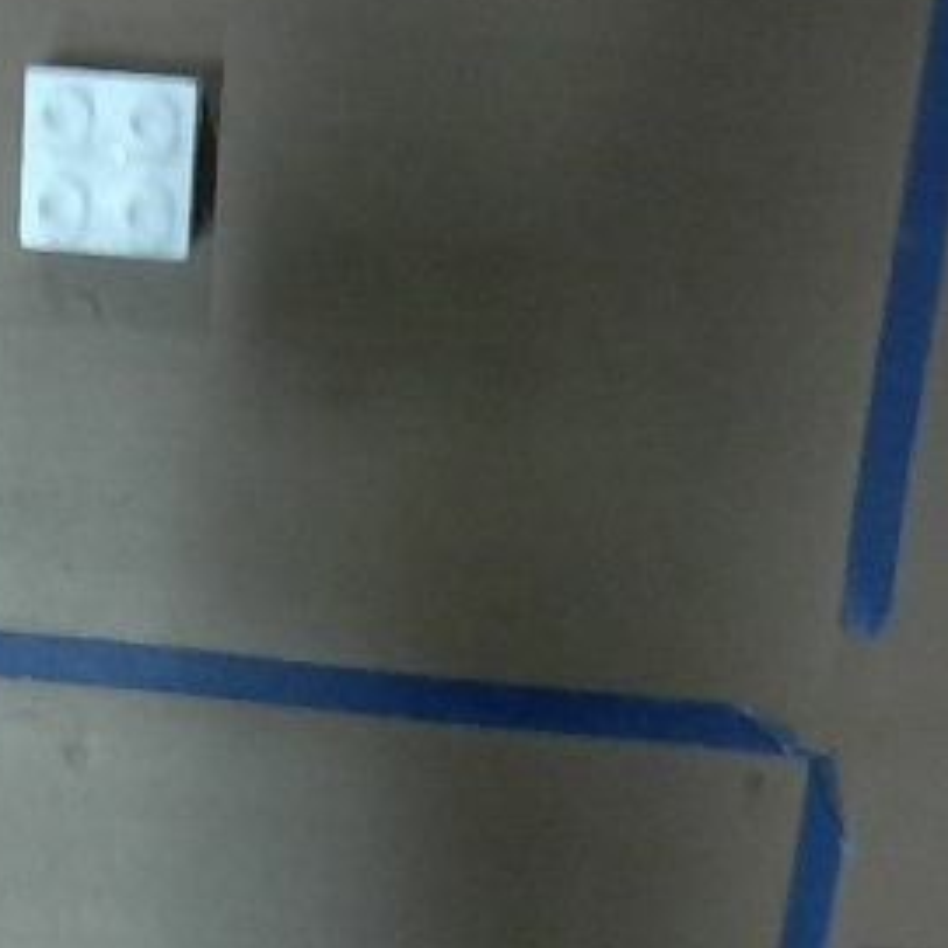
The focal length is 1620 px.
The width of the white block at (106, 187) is 3.2 cm.
